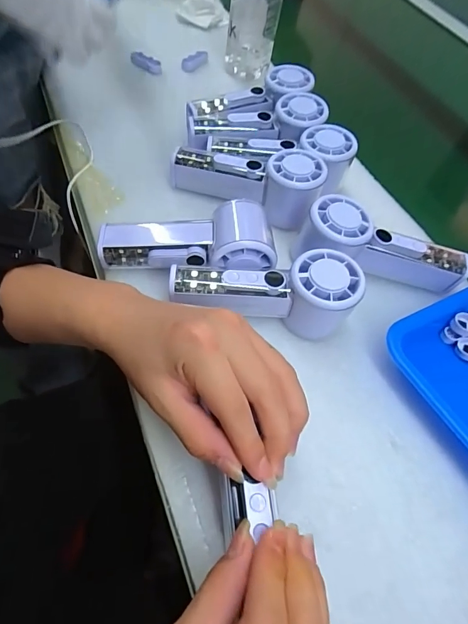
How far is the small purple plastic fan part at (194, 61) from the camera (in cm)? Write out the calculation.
Edges: (182, 69), (207, 53)
Physical span ≈ 4.4 cm
Span in pixels = √((207 - 182)² + (69 - 53)²) = 30 px
Focal length ≈ 380 px
Distance from the camera = focal length × physical span / span in pixels = 380 × 4.4 / 30 = 55.7 cm
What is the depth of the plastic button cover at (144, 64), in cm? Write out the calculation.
Edges: (130, 55), (162, 71)
Physical span ≈ 5.0 cm
Span in pixels = √((162 - 130)² + (71 - 55)²) = 36 px
Distance from the camera = focal length × physical span / span in pixels = 380 × 5.0 / 36 = 52.8 cm
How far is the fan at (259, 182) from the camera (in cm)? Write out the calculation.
Edges: (177, 149), (313, 202)
Physical span ≈ 15.0 cm
Span in pixels = √((313 - 177)² + (202 - 149)²) = 146 px
Distance from the camera = focal length × physical span / span in pixels = 380 × 15.0 / 146 = 39.0 cm
